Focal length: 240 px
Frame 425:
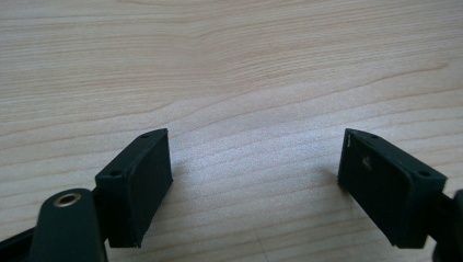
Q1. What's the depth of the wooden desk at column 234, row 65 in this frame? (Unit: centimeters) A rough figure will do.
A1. 14 centimeters

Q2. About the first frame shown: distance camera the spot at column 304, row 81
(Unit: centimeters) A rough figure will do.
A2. 13 centimeters

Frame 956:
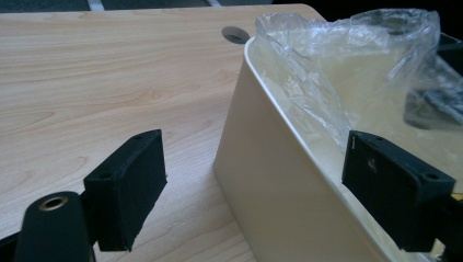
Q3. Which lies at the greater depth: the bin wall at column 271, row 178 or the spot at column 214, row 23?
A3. the spot at column 214, row 23

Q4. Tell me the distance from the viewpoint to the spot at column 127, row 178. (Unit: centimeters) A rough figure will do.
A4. 7 centimeters

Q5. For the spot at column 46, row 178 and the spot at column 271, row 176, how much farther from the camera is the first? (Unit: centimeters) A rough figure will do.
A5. 6 centimeters

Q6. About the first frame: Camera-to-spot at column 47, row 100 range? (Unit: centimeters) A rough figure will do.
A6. 12 centimeters

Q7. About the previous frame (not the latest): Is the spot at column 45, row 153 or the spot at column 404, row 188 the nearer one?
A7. the spot at column 404, row 188

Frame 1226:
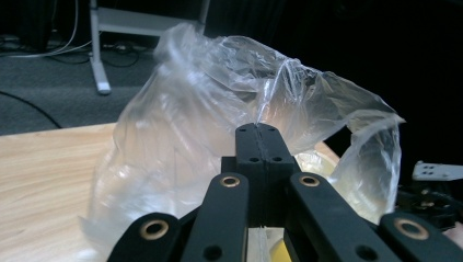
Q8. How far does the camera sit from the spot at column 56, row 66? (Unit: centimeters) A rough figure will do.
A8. 157 centimeters

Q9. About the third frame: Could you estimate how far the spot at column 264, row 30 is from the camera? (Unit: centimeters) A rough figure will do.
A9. 233 centimeters

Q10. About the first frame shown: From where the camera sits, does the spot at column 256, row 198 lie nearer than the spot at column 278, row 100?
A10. yes

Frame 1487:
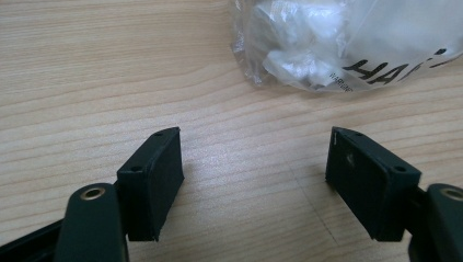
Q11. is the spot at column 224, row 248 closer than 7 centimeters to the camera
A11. no

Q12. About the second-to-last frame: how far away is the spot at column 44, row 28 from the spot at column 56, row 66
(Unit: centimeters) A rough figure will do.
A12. 23 centimeters

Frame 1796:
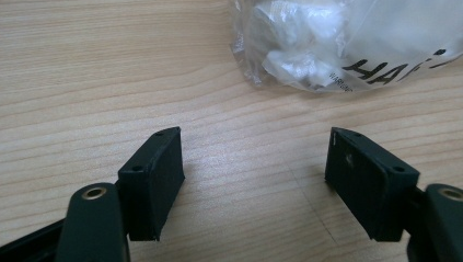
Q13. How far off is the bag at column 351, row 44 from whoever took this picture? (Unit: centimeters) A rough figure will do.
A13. 10 centimeters

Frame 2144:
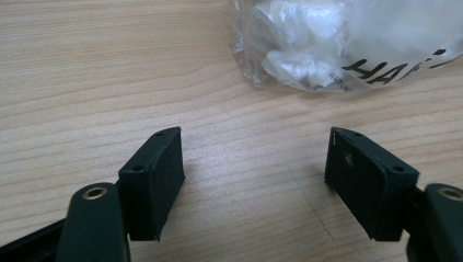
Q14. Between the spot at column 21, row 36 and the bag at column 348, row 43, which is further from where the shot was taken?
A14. the spot at column 21, row 36

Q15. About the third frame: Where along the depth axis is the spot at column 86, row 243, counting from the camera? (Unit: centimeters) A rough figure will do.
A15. 30 centimeters

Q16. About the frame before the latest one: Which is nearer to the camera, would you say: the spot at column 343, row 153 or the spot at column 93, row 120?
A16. the spot at column 343, row 153

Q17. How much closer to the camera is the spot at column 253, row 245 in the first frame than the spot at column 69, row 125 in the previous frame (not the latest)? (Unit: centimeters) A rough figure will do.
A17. 3 centimeters

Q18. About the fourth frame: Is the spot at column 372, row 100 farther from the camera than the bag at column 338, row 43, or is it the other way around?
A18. the spot at column 372, row 100

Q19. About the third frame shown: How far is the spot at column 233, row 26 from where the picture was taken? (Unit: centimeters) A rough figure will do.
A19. 229 centimeters

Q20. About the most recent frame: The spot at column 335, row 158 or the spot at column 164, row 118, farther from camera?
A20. the spot at column 164, row 118

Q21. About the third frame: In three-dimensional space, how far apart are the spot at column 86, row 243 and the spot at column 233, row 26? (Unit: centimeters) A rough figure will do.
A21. 230 centimeters

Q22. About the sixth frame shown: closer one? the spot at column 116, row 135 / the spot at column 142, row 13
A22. the spot at column 116, row 135

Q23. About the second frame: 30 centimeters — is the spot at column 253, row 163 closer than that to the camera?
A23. yes

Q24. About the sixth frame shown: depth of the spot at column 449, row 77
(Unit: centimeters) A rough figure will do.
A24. 14 centimeters

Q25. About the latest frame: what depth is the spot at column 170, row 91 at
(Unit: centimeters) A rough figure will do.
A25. 13 centimeters

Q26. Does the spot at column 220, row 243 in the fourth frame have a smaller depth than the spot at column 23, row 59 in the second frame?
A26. yes

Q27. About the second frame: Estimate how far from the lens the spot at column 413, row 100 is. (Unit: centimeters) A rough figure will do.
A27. 15 centimeters

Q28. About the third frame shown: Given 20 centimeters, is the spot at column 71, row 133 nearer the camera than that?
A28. no

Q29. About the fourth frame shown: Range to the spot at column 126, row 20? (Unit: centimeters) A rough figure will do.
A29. 16 centimeters

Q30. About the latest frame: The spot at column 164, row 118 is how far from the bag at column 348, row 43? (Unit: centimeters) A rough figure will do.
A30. 9 centimeters

